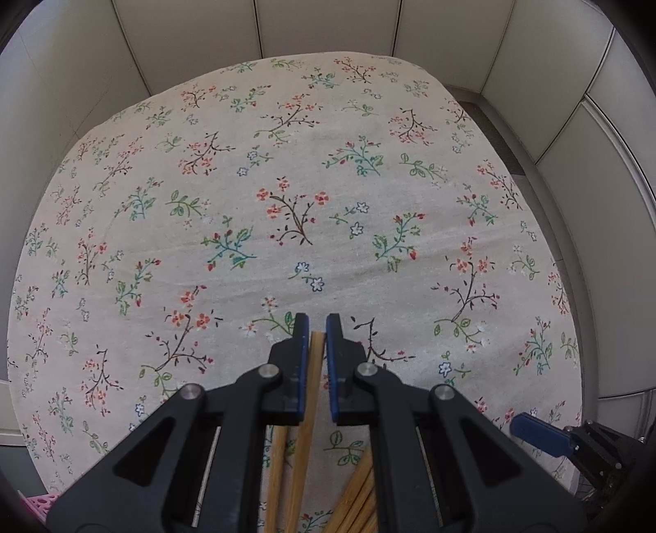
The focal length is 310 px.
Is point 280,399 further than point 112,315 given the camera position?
No

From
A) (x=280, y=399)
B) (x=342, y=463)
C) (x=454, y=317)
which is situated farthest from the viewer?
(x=454, y=317)

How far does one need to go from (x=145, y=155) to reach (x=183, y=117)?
59 mm

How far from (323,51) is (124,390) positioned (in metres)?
0.81

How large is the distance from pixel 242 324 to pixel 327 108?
20.5 cm

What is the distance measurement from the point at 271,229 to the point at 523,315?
194 millimetres

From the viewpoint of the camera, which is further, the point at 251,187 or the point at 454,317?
the point at 251,187

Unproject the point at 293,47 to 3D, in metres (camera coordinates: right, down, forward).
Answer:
(-0.064, -0.585, 0.520)

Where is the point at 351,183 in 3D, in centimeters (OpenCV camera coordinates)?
(2.6, -5.4, 17.9)

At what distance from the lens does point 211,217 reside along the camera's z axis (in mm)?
170

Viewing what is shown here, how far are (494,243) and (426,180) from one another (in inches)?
2.91

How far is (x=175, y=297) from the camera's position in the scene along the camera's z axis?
5.80 inches

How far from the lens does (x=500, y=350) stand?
4.98 inches

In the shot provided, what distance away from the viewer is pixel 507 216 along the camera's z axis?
0.17 metres

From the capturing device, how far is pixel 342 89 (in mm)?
226

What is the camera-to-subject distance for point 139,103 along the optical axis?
23.3 centimetres

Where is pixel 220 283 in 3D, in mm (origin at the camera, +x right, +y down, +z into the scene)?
(-60, 16, 152)

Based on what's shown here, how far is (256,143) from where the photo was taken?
196 mm

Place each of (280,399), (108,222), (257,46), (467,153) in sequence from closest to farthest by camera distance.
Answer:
(280,399) → (108,222) → (467,153) → (257,46)

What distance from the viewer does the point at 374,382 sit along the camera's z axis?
6.5 cm

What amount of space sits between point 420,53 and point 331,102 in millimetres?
644

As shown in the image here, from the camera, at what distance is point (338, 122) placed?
206 millimetres
